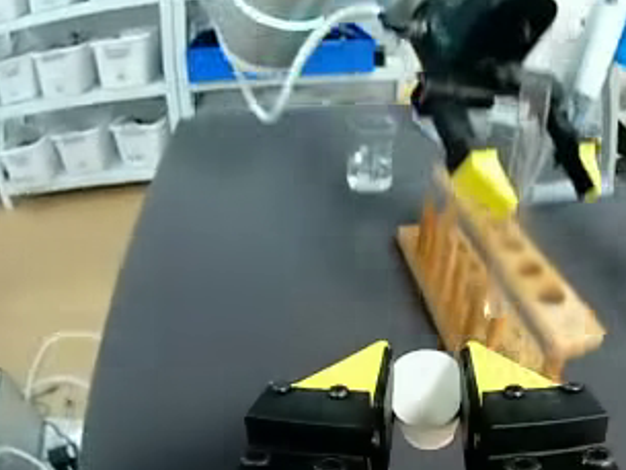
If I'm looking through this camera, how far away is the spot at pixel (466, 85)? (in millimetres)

280 mm

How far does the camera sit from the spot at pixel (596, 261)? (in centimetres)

39.7 cm

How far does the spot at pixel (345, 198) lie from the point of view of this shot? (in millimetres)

539 mm

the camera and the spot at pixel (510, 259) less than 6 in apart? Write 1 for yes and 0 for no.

0

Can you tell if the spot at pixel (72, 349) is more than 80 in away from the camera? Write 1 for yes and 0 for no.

0

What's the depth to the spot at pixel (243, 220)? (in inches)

20.0 in

